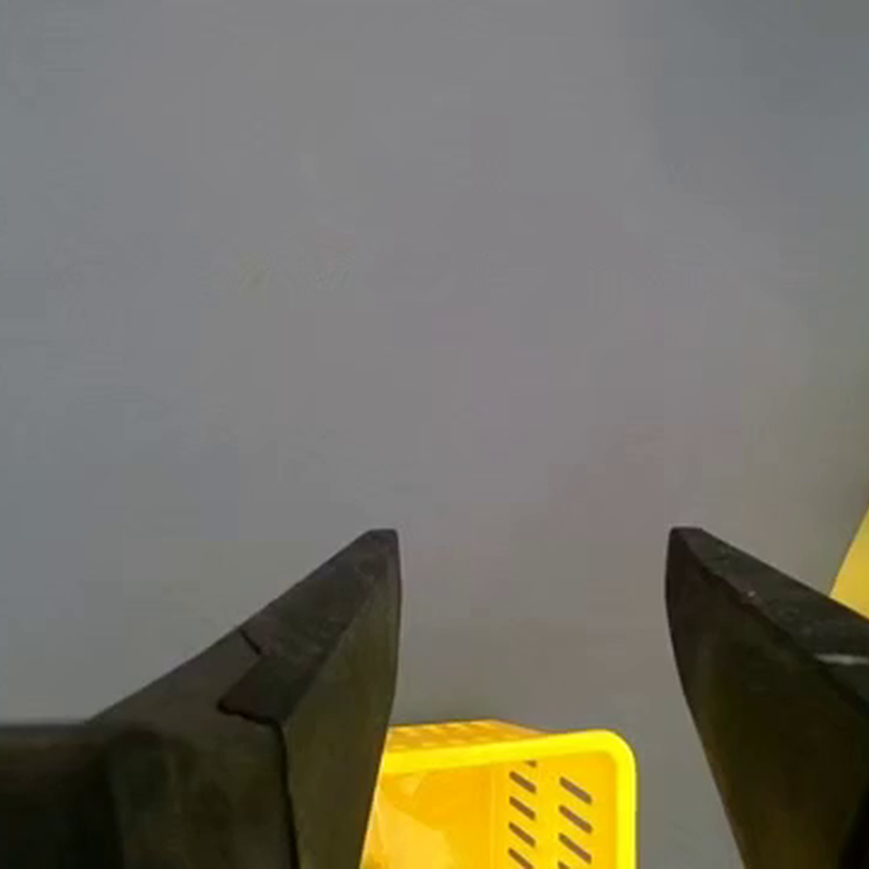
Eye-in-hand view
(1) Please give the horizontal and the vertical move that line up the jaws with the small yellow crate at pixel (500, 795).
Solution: Shift 0.1 cm left and 11.9 cm down.
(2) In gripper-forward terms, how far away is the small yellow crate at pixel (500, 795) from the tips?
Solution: 7.6 cm along the approach axis.
